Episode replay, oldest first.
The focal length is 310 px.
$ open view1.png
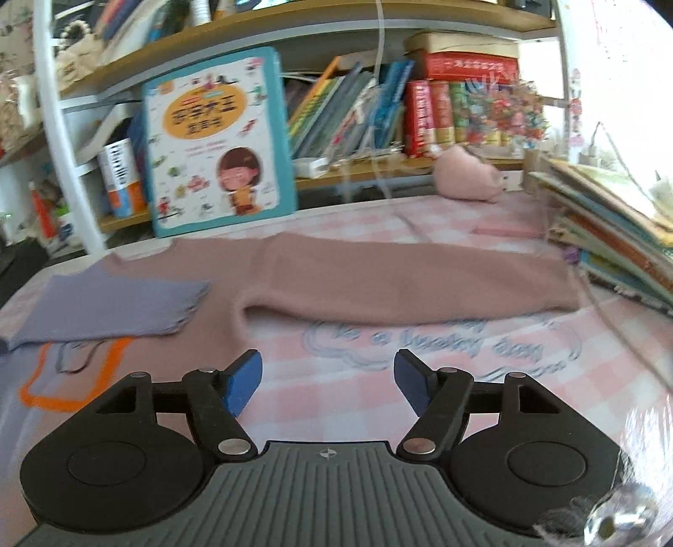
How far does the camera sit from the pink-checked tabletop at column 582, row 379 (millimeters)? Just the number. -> 152
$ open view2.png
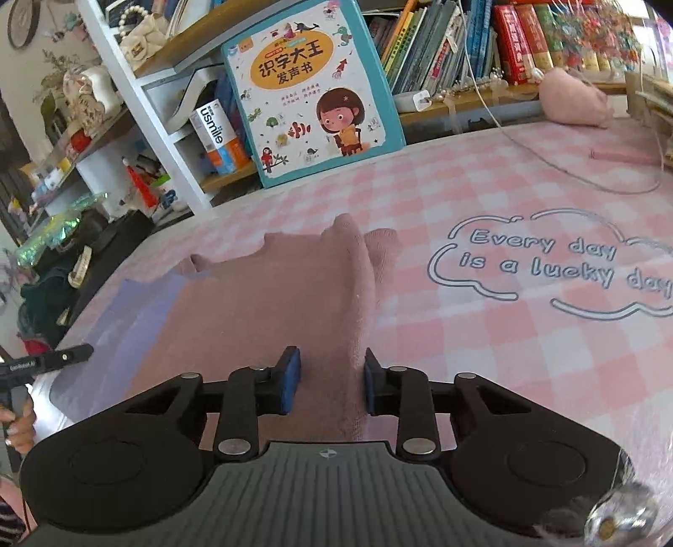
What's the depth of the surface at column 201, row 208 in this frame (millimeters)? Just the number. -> 590
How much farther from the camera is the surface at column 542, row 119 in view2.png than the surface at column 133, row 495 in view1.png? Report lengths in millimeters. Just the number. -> 285
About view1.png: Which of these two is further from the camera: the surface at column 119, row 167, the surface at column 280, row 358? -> surface at column 119, row 167
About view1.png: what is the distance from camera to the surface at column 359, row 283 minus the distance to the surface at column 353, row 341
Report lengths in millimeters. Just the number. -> 51
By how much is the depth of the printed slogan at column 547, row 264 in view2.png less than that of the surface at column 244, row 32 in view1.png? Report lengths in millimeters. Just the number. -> 225
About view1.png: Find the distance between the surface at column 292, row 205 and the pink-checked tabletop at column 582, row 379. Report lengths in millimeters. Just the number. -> 420
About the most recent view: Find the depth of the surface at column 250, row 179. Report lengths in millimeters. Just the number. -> 601
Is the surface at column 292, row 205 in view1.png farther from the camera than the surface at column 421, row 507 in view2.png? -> yes
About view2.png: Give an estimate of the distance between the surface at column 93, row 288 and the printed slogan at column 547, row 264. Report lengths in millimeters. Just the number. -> 741
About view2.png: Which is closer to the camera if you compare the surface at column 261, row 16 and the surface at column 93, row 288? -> surface at column 261, row 16
